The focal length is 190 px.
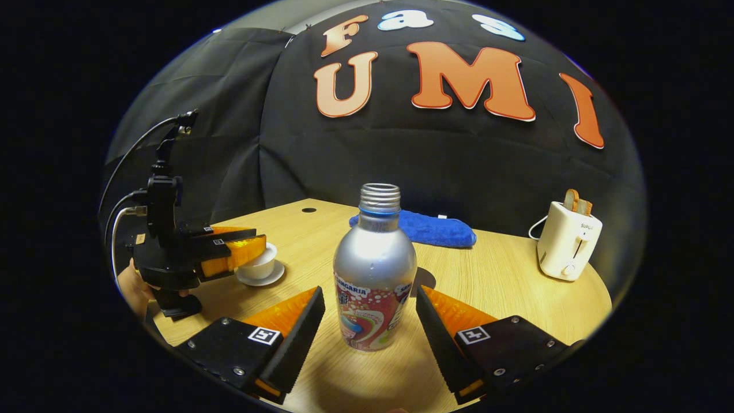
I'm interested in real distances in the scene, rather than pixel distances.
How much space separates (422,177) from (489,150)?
8.90 inches

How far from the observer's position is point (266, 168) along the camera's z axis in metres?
0.865

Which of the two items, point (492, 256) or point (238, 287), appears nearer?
point (238, 287)

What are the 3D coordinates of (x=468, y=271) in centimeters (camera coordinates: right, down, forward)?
(20.9, 15.0, 31.7)

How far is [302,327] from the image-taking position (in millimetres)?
85

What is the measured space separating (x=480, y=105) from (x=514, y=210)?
36.3 cm

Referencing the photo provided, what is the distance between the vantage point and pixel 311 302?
11.5 centimetres

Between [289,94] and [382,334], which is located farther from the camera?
[289,94]

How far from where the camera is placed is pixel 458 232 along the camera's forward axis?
43.3cm

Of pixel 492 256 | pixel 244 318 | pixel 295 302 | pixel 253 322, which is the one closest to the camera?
pixel 253 322

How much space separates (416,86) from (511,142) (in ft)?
1.100

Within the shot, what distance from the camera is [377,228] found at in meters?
0.118

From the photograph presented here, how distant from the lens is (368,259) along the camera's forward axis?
0.113 m

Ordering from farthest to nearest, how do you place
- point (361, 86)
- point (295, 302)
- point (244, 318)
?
point (361, 86)
point (244, 318)
point (295, 302)

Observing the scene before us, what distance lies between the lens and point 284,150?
0.771 m

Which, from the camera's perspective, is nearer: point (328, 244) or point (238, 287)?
point (238, 287)

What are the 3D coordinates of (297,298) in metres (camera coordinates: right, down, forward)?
(-0.054, 0.080, 0.119)

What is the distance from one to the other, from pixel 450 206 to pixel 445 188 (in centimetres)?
6.5

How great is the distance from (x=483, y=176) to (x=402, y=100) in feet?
1.165

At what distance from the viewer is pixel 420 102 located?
17.66 inches

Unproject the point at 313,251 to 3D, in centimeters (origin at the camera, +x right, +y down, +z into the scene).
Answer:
(-12.0, 11.5, 39.3)

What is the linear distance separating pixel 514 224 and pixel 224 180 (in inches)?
45.22

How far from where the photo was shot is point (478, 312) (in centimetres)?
8.7
